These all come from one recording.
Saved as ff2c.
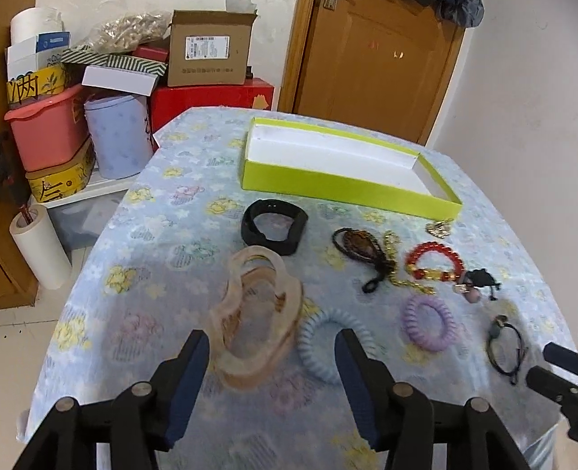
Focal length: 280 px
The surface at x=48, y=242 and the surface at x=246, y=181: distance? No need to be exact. Looks like 71 centimeters.
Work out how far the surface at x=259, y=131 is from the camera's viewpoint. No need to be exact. Somewhere near 39 centimeters.
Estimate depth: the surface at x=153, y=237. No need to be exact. It's roughly 21 centimeters from the lens.
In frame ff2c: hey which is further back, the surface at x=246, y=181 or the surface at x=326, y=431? I think the surface at x=246, y=181.
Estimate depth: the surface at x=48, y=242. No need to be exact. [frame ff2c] Its depth is about 57 centimeters.
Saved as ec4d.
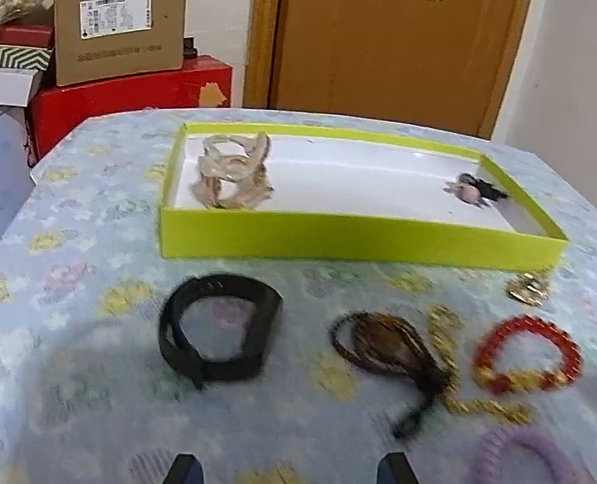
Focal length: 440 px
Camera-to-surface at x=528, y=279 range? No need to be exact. About 28 centimeters from the camera.
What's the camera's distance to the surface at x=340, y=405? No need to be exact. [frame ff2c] Around 14 centimeters.
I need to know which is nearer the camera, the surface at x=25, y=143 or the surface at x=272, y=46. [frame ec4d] Looks like the surface at x=25, y=143.
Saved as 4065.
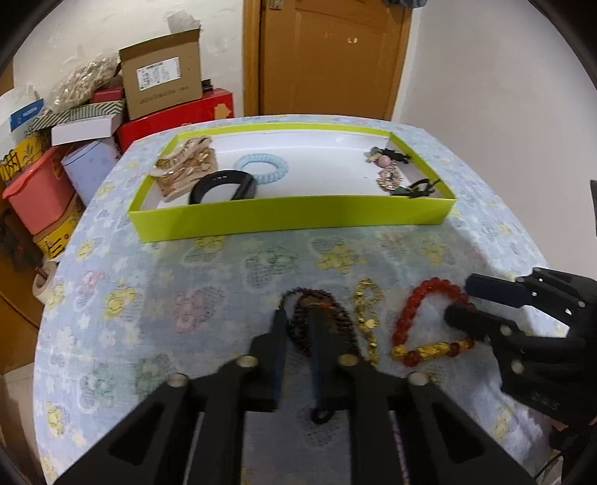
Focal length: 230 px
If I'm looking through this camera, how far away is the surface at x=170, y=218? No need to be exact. Roughly 15 centimeters from the viewpoint.
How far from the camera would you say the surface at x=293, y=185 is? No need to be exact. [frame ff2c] I'd say 29 centimeters.
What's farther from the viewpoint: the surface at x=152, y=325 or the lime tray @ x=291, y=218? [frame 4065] Farther: the lime tray @ x=291, y=218
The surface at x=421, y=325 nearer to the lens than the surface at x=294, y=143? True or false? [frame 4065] true
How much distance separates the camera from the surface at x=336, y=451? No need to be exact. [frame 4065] The camera is 8 centimeters from the surface at x=336, y=451.
